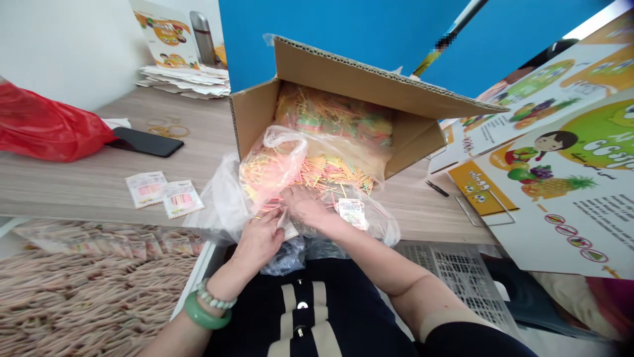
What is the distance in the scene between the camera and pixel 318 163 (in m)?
0.432

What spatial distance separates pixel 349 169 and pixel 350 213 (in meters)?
0.177

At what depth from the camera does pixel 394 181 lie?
580 millimetres

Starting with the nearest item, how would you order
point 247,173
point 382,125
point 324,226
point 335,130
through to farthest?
point 324,226 < point 247,173 < point 335,130 < point 382,125

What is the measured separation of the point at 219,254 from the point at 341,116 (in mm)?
606

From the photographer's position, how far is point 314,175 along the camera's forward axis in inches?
16.92

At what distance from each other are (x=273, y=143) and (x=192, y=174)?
0.781ft

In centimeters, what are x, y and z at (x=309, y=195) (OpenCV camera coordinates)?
(-0.6, 5.2, 34.9)

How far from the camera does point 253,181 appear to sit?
0.374 meters

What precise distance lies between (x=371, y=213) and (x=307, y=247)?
0.768 feet

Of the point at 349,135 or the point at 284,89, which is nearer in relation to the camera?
the point at 284,89

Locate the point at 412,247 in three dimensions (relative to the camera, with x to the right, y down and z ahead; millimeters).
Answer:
(635, 581, 974)

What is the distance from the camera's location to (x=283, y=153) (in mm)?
401

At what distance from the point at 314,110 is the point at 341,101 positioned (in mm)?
97

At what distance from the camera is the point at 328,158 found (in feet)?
1.570

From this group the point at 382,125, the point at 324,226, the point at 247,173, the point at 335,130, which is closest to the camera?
the point at 324,226

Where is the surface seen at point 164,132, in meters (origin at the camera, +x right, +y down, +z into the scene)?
(-0.411, -0.168, 0.429)

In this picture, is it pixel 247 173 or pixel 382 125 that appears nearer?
pixel 247 173

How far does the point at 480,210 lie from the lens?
0.584 metres

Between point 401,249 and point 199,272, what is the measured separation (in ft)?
3.797

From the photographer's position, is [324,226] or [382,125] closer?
[324,226]

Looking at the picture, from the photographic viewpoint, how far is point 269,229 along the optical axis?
28.5 cm

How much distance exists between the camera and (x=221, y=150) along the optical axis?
44.8 cm
